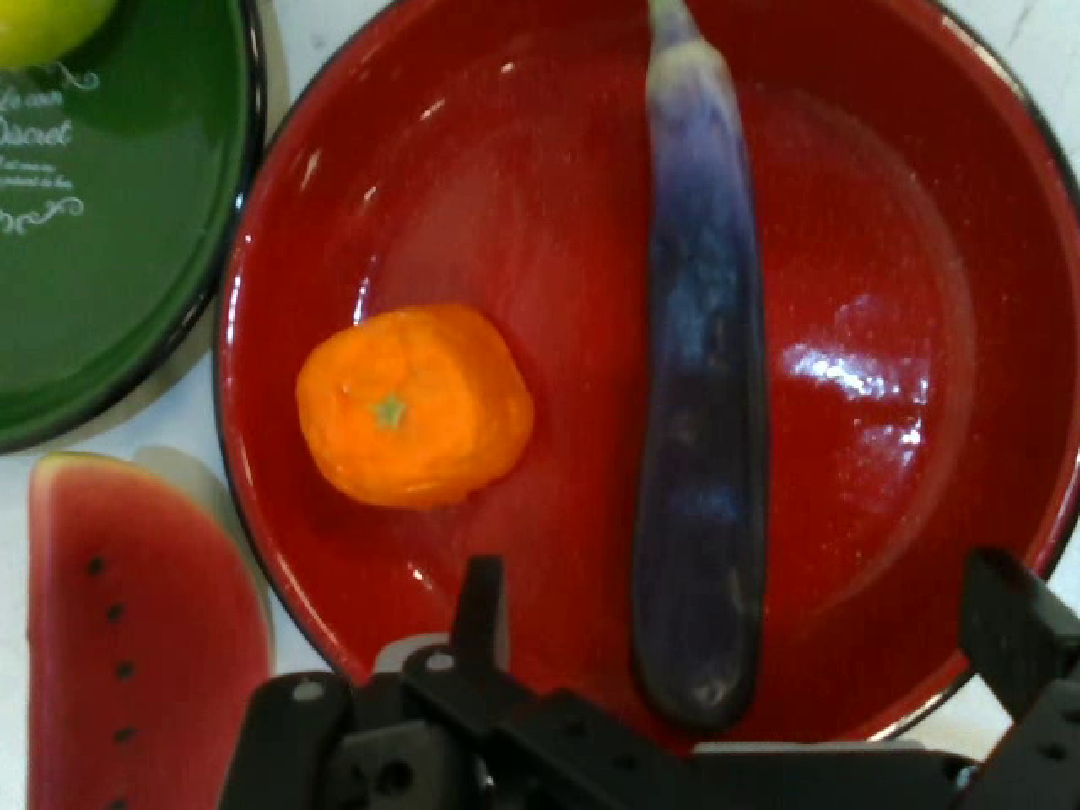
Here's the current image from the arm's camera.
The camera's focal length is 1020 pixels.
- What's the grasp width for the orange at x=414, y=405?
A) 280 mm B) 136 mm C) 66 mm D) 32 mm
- C
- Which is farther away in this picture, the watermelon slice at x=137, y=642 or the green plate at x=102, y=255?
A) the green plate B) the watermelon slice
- A
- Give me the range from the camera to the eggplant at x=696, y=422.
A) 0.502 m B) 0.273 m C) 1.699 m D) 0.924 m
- B
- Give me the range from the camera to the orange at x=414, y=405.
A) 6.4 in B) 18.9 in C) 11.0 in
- C
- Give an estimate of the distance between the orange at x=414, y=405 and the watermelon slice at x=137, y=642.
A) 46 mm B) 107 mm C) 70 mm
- B
